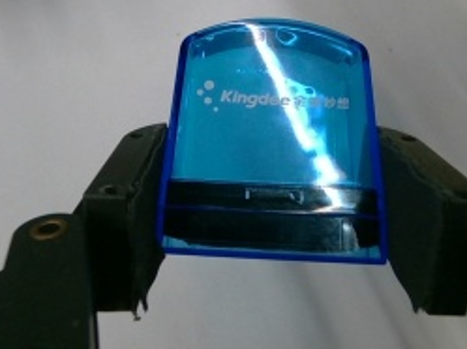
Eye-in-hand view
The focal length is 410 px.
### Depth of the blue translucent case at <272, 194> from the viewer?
82 millimetres

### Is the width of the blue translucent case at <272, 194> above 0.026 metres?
yes

